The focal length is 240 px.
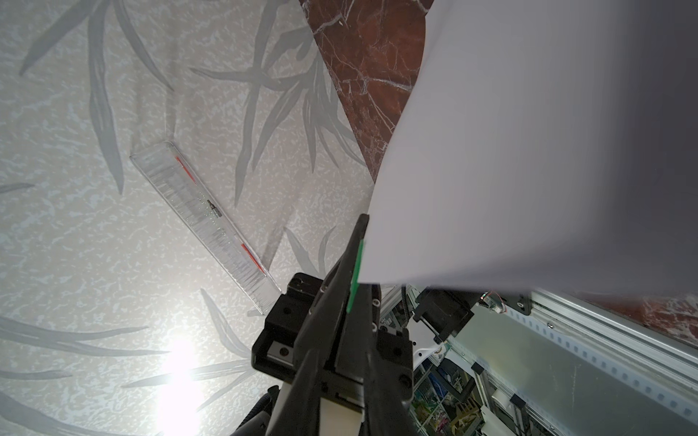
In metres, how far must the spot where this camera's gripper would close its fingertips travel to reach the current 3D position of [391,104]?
0.40

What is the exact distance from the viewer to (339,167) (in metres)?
0.66

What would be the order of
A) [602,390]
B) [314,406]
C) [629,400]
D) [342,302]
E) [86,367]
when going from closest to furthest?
[314,406] → [342,302] → [629,400] → [602,390] → [86,367]

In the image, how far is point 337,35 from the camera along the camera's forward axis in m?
0.42

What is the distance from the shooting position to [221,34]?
0.46 meters

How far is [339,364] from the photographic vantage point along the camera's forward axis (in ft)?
0.43

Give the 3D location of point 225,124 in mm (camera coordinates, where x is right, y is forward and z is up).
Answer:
(-236, 505, 182)

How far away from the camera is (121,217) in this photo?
0.46 m

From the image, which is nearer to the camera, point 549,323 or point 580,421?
point 549,323

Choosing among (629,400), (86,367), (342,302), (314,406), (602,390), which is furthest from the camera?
(86,367)

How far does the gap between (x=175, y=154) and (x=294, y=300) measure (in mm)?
439

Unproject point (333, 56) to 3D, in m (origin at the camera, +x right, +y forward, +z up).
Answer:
(-0.014, 0.462, 0.287)

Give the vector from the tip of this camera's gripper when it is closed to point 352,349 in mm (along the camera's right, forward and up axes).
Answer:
(5, 35, -13)

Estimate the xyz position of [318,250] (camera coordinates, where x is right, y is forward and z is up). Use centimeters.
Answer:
(-6.4, 70.0, -8.2)

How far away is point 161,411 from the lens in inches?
23.78

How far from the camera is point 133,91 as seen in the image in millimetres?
424

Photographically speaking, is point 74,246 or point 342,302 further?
point 74,246

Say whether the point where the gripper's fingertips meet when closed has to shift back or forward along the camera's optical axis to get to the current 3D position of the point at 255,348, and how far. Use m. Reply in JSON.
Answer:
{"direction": "forward", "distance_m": 0.059}

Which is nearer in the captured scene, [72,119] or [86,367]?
[72,119]

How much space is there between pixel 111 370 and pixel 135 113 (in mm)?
501

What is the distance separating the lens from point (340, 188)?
0.68 meters

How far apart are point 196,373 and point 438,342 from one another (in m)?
0.59

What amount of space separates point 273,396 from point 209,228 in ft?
1.25

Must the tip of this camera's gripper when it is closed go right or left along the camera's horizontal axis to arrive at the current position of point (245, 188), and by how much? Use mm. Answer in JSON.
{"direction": "left", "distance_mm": 217}

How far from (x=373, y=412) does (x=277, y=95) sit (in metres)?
0.58

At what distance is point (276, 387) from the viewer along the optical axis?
0.27 metres

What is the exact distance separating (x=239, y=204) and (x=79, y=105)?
289mm
